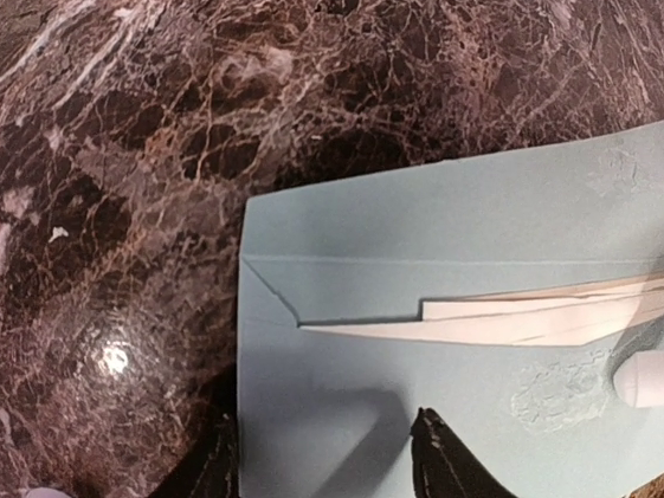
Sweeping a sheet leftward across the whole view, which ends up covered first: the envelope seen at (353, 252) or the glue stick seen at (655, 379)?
The glue stick
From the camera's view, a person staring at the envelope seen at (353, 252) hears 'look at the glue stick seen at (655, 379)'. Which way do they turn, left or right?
Right
